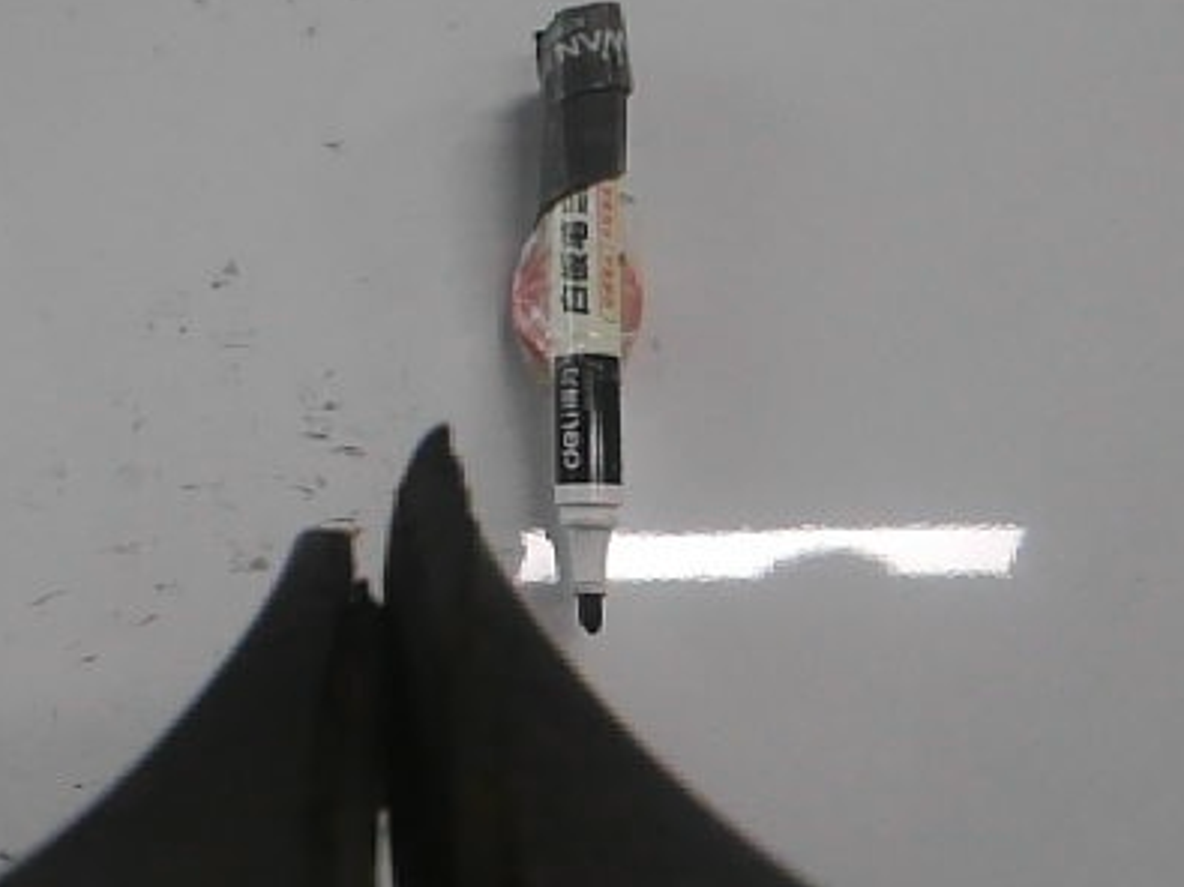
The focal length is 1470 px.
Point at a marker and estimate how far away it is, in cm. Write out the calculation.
Location: (583, 46)
Opposite edges: (579, 7), (587, 630)
Span in the image = sqrt((587 - 579)^2 + (630 - 7)^2) = 623 px
Real span: about 13.7 cm
Distance from the camera = focal length * real span / span in the image = 1470 * 13.7 / 623 = 32.3 cm
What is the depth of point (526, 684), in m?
0.093
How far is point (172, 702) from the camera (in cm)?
32.9
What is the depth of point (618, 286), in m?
0.321
